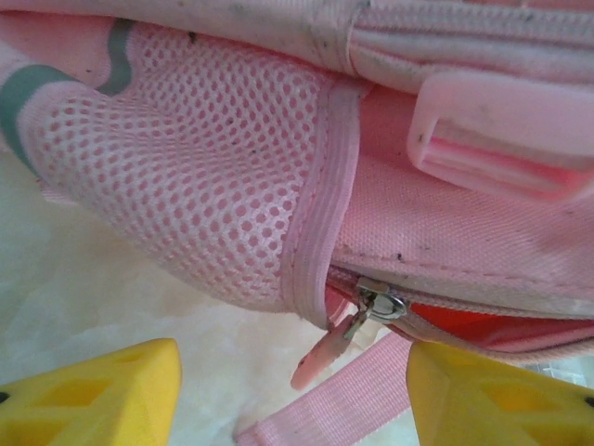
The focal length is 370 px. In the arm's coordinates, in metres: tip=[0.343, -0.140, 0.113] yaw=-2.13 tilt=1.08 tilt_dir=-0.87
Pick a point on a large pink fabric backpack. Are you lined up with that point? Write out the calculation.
Large pink fabric backpack: pixel (341, 163)
Spot straight below the gripper: (196, 394)
Error right in the image: about -0.003 m
Error up in the image: about 0.043 m
Image right, in the arm's axes = (cos(yaw), sin(yaw)) = (cos(-2.13), sin(-2.13)) = (-0.531, -0.848)
Image up, in the arm's axes = (-sin(yaw), cos(yaw)) = (0.848, -0.531)
Move = error right * image right + error up * image up = -0.003 * (-0.531, -0.848) + 0.043 * (0.848, -0.531) = (0.038, -0.020) m
Goal = tip + move = (0.343, -0.140) + (0.038, -0.020) = (0.381, -0.160) m
Length of the move = sqrt(0.038^2 + (-0.020)^2) = 0.043 m
Lined up (within 0.02 m)? 0.043 >= 0.02, so no
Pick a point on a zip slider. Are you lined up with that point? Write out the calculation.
Zip slider: pixel (378, 304)
Spot straight below the gripper: (196, 394)
Error right in the image: about 0.020 m
Error up in the image: about 0.015 m
Image right, in the arm's axes = (cos(yaw), sin(yaw)) = (cos(-2.13), sin(-2.13)) = (-0.531, -0.848)
Image up, in the arm's axes = (-sin(yaw), cos(yaw)) = (0.848, -0.531)
Move = error right * image right + error up * image up = 0.020 * (-0.531, -0.848) + 0.015 * (0.848, -0.531) = (0.002, -0.025) m
Goal = tip + move = (0.343, -0.140) + (0.002, -0.025) = (0.345, -0.165) m
Length of the move = sqrt(0.002^2 + (-0.025)^2) = 0.025 m
Lined up (within 0.02 m)? 0.025 >= 0.02, so no
